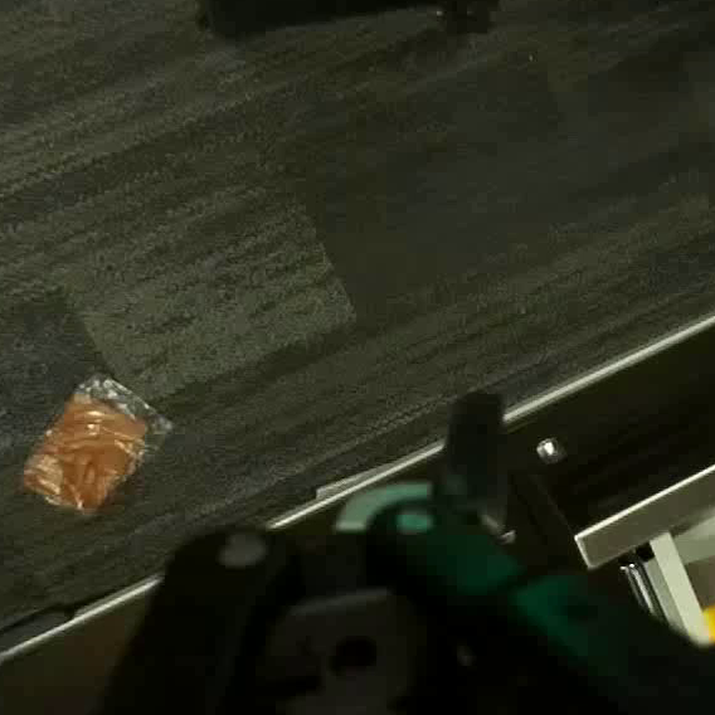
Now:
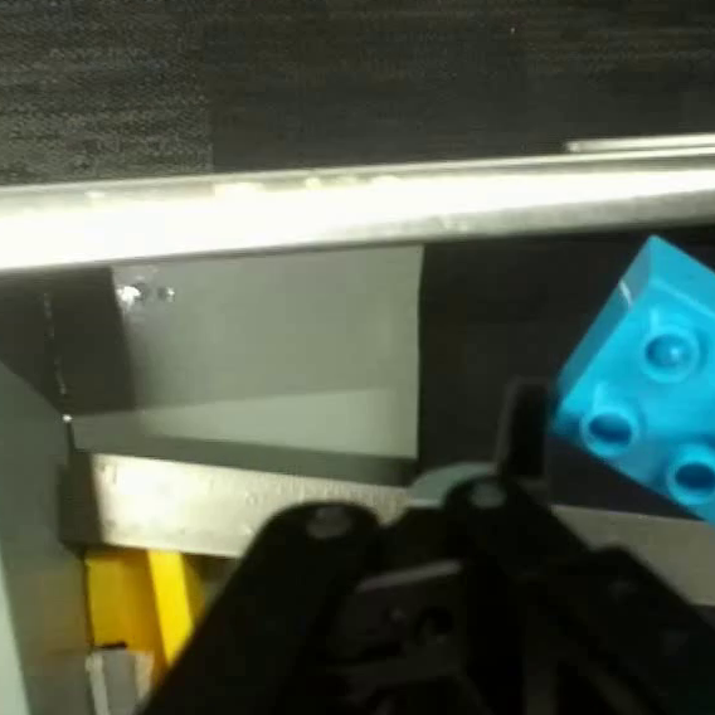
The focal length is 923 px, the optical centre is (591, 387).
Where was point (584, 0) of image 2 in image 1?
[581, 10]
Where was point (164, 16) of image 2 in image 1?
[247, 151]
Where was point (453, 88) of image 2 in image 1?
[498, 125]
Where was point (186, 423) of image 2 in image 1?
[710, 535]
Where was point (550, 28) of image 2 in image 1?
[561, 44]
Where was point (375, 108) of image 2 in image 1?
[441, 165]
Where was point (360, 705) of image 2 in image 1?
on the gripper
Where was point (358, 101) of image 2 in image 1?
[425, 164]
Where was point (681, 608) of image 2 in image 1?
on the gripper
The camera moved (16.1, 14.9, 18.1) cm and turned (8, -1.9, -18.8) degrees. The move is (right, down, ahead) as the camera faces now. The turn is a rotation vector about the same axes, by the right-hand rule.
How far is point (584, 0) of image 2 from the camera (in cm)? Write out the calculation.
Same point in image 1: (581, 10)
Lens distortion: small
Without the rotation = (581, 10) rotated by (-8, 1.9, 18.8) degrees = (707, 171)
Shift in y = 171 - 0 = 171 px
Pixels from centre = 171 - 387 = -216 px
Depth = (focal length * move down - pixels from centre * move ahead) / shift = (923 * 14.9 - (-216) * 18.1) / 171 = (13752.7 - (-3909.6)) / 171 = 17662.3 / 171 = 103.3 cm
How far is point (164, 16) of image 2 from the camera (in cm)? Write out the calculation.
Same point in image 1: (247, 151)
Lens distortion: small
Without the rotation = (247, 151) rotated by (-8, 1.9, 18.8) degrees = (361, 196)
Shift in x = 361 - 164 = 197 px
Pixels from centre = 361 - 591 = -230 px
Depth = (focal length * move right - pixels from centre * move ahead) / shift = (923 * 16.1 - (-230) * 18.1) / 197 = (14860.3 - (-4163)) / 197 = 19023.3 / 197 = 96.6 cm
